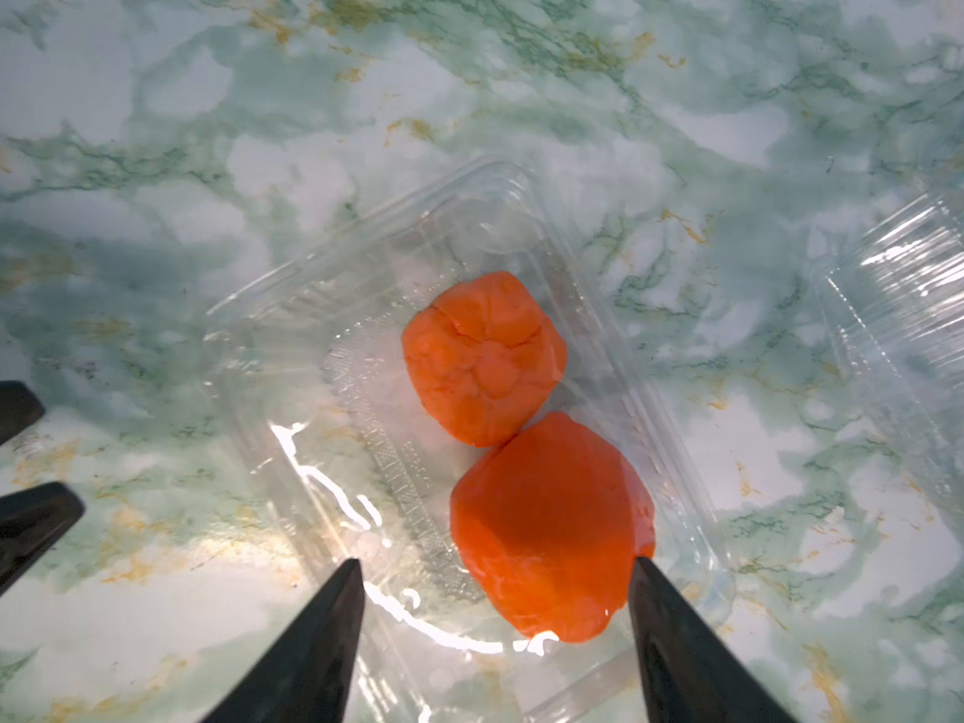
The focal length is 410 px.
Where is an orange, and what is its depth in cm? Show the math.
Position in the image: (550, 504)
Opposite edges: (482, 587), (637, 475)
Size in pixels = √((637 − 482)² + (587 − 475)²) = 191 px
Actual size ≈ 6.8 cm
Distance from the camera = focal length × actual size / size in pixels = 410 × 6.8 / 191 = 14.6 cm
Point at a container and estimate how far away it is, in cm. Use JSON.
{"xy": [354, 463], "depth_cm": 19.9}
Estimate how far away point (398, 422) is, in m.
0.201
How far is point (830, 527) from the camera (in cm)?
22.1
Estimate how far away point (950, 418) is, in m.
0.228
